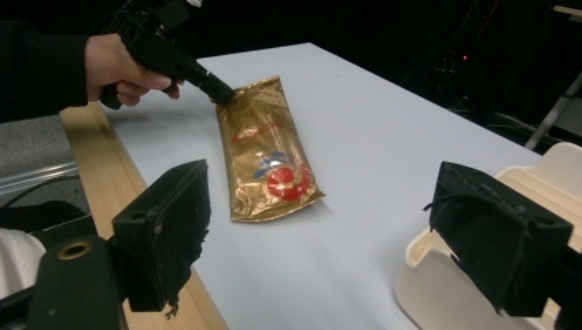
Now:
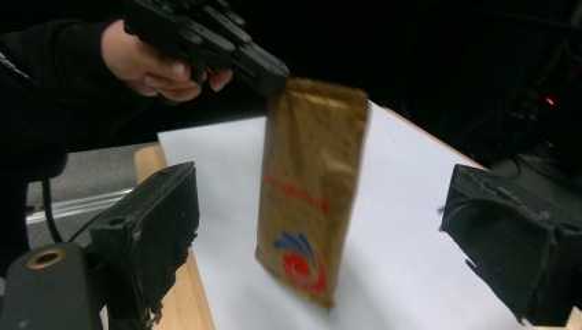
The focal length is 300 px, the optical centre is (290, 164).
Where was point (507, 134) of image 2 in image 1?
[431, 87]
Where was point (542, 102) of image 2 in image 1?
[458, 57]
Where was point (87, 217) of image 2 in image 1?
[0, 202]
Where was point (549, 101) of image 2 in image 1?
[464, 56]
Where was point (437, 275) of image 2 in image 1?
[388, 176]
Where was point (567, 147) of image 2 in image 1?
[479, 97]
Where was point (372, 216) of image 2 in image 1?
[325, 135]
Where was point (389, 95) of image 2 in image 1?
hidden
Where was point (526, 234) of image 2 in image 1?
on the gripper
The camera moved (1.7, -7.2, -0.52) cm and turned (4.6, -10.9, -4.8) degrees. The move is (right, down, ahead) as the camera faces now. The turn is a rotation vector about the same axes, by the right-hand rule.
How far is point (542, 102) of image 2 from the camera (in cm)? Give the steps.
Match in image 1: (458, 57)
Lens distortion: small
Corrected for the turn = (458, 57) rotated by (-4.6, 10.9, 4.8) degrees = (546, 89)
Parallax in y = 89 − 102 = -13 px
Pixels from centre = 89 − 164 = -75 px
Depth = (focal length × move down − pixels from centre × move ahead) / parallax = (300 × (-7.2) − (-75) × (-0.52)) / (-13) = (-2160 − 39) / (-13) = -2199 / (-13) = 169.2 cm
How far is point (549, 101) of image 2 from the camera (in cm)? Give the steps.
Match in image 1: (464, 56)
Lens distortion: small
Corrected for the turn = (464, 56) rotated by (-4.6, 10.9, 4.8) degrees = (554, 88)
Parallax in y = 88 − 101 = -13 px
Pixels from centre = 88 − 164 = -76 px
Depth = (focal length × move down − pixels from centre × move ahead) / parallax = (300 × (-7.2) − (-76) × (-0.52)) / (-13) = (-2160 − 39.52) / (-13) = -2199.52 / (-13) = 169.2 cm
